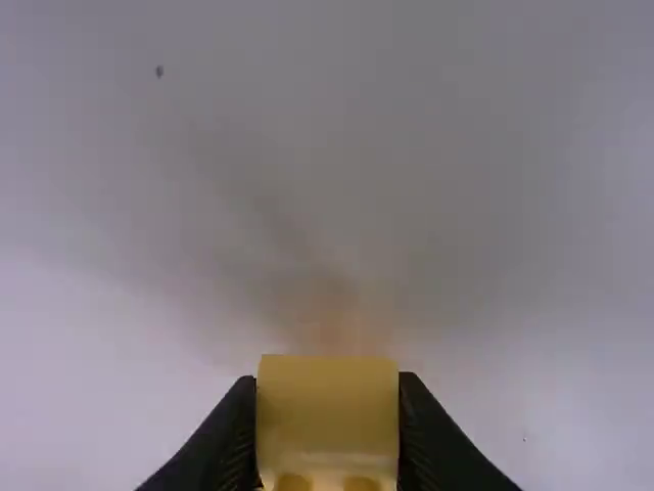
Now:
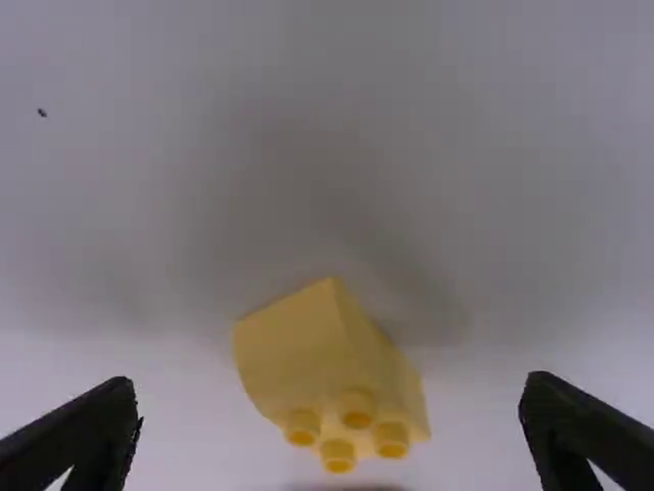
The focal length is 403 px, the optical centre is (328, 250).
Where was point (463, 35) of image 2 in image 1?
[612, 112]
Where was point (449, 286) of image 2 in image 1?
[491, 319]
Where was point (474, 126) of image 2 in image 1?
[581, 192]
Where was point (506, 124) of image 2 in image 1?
[609, 198]
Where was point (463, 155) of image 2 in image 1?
[559, 214]
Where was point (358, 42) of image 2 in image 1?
[516, 89]
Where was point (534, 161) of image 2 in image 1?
[617, 235]
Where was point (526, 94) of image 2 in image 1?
[639, 178]
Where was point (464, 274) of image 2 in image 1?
[509, 312]
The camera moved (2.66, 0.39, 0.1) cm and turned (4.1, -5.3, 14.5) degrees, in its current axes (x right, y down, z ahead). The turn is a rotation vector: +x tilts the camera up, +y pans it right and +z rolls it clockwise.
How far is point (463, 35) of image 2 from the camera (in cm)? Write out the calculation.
Match in image 1: (612, 112)
Lens distortion: small
With the camera's turn undone = (612, 112) rotated by (-4.1, 5.3, -14.5) degrees = (619, 62)
Parallax in x = 619 - 463 = 156 px
Pixels from centre = 619 - 328 = 291 px
Depth = (focal length * move right - pixels from centre * move ahead) / parallax = (403 * 2.66 - 291 * 0.1) / 156 = (1071.98 - 29.1) / 156 = 1042.88 / 156 = 6.7 cm
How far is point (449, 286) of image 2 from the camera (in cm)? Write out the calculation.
Match in image 1: (491, 319)
Lens distortion: small
With the camera's turn undone = (491, 319) rotated by (-4.1, 5.3, -14.5) degrees = (555, 302)
Parallax in x = 555 - 449 = 106 px
Pixels from centre = 555 - 328 = 227 px
Depth = (focal length * move right - pixels from centre * move ahead) / parallax = (403 * 2.66 - 227 * 0.1) / 106 = (1071.98 - 22.7) / 106 = 1049.28 / 106 = 9.9 cm
